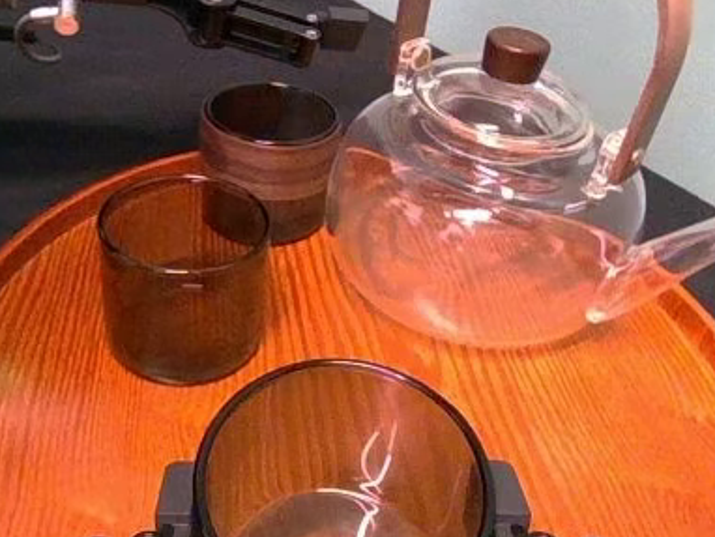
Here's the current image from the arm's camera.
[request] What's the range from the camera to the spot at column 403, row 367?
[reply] 316 mm
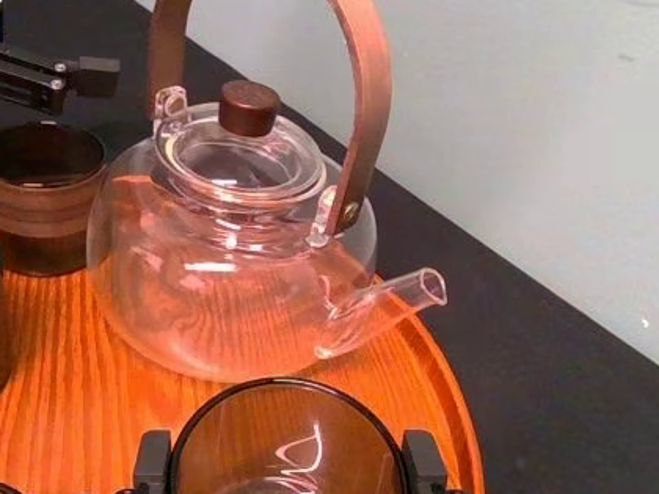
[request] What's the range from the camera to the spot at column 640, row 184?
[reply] 378 mm
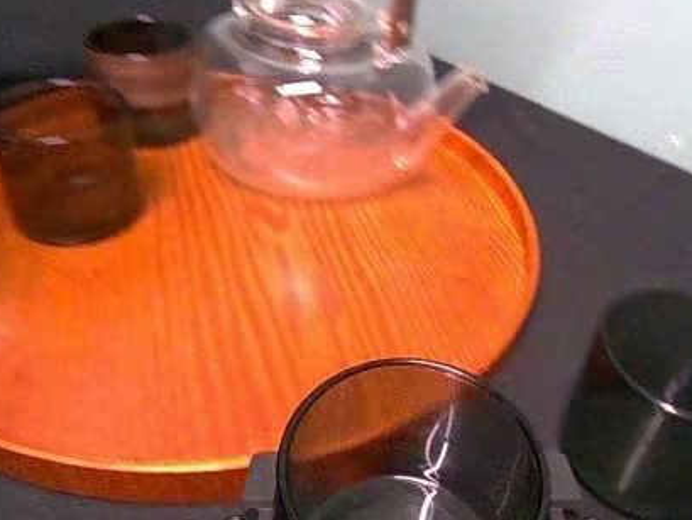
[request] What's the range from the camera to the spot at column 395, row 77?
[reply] 355 mm
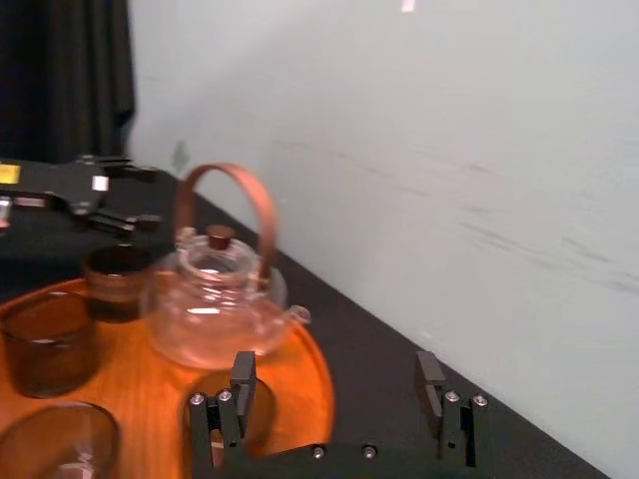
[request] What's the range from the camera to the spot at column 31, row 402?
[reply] 308 mm
